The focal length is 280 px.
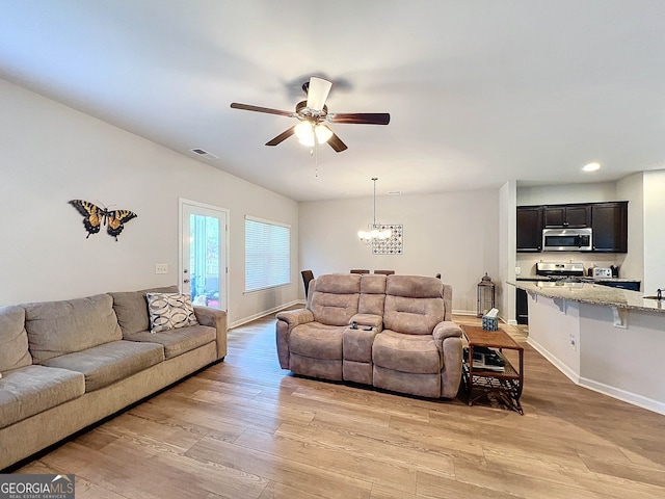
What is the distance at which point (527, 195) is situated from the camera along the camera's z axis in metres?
5.71

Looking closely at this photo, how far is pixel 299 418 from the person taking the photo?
230 centimetres

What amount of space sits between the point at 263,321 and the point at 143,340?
275 centimetres

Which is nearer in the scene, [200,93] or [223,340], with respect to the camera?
[200,93]

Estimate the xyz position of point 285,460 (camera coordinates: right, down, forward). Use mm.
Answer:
(-309, 1376, 1835)

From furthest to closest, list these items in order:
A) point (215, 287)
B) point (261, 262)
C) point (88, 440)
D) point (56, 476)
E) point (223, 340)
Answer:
point (261, 262), point (215, 287), point (223, 340), point (88, 440), point (56, 476)

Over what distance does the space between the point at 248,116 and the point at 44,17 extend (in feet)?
4.74

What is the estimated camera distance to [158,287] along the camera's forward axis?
3.63m

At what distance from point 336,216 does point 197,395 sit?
204 inches

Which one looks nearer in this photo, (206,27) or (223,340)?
(206,27)

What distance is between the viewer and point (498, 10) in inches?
61.6

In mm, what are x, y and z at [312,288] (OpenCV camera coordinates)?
(-277, 532, 3832)

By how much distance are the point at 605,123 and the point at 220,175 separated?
16.4 feet

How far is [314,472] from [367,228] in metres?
5.57

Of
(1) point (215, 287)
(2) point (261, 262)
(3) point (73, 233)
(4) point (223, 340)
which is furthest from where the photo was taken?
(2) point (261, 262)

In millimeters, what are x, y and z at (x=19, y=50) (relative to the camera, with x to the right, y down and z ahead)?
(-2169, -1378, 1942)

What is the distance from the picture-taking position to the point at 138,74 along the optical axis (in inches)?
85.2

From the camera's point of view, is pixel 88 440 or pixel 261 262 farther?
pixel 261 262

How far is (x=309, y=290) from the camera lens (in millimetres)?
3861

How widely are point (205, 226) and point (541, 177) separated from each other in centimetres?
576

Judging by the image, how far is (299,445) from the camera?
6.48 ft

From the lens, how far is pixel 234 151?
3.78 metres

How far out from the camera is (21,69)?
2.16 metres
